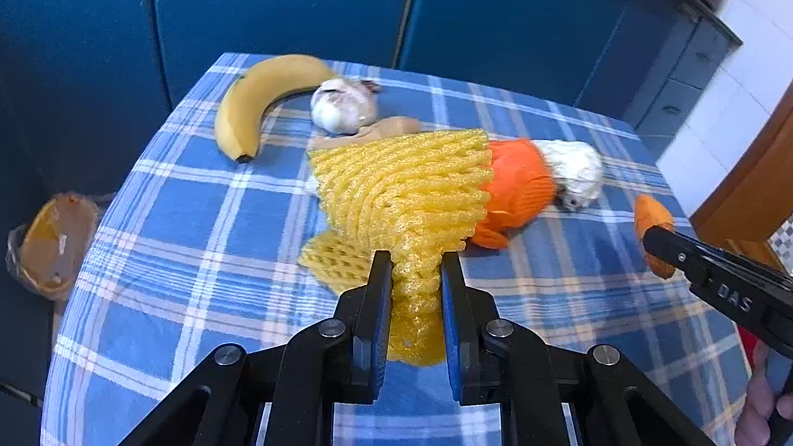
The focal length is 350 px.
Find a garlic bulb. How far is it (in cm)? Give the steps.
Pixel: (344, 104)
Opposite edges: (310, 105), (376, 105)
Span in the image = 376 - 310 = 66 px
Actual span ≈ 5.4 cm
Distance = focal length × actual span / span in the image = 350 × 5.4 / 66 = 28.6 cm
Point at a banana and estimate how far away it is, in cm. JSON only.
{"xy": [279, 76], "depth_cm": 27.8}
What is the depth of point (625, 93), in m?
0.812
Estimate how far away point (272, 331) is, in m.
0.158
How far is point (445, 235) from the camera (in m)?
0.118
